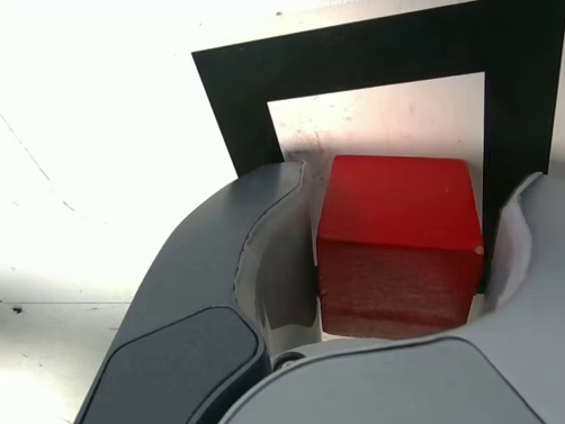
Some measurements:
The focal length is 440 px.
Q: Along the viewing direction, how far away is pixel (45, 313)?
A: Approximately 0.241 m.
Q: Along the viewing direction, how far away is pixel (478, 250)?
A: Approximately 0.101 m.
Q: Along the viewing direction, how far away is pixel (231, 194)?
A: Approximately 0.106 m.
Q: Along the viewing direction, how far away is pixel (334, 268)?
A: Approximately 0.114 m.
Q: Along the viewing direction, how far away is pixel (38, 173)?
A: Approximately 0.173 m.
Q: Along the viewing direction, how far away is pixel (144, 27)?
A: Approximately 0.126 m.
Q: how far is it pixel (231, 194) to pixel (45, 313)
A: Approximately 0.187 m.
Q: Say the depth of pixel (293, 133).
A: Approximately 0.137 m.
